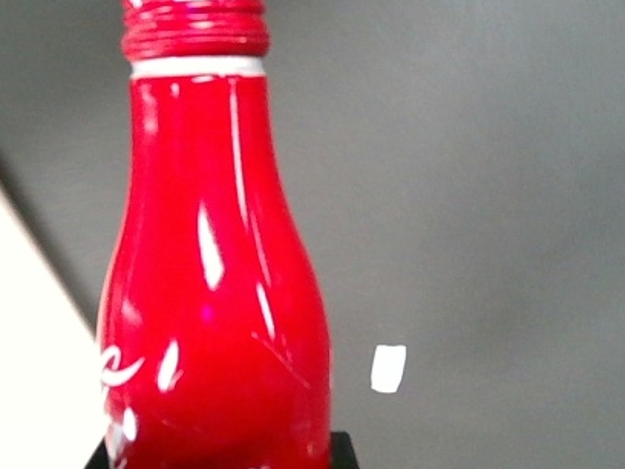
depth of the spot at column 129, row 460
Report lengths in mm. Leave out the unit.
116
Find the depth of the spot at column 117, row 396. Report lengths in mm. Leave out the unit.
114
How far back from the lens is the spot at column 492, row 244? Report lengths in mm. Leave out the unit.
351
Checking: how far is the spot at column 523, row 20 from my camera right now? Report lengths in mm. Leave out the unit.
337
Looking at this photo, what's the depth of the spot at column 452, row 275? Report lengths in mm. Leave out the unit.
352
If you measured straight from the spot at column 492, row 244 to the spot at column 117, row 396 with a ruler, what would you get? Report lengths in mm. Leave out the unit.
277
